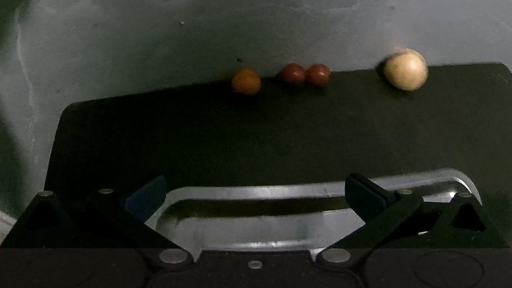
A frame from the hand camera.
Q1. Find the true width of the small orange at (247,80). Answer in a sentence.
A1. It's about 2.6cm across.

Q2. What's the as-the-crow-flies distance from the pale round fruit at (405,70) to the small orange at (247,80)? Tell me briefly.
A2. Roughly 15.5cm in a straight line.

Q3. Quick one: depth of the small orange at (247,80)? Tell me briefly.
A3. Approximately 25.4cm.

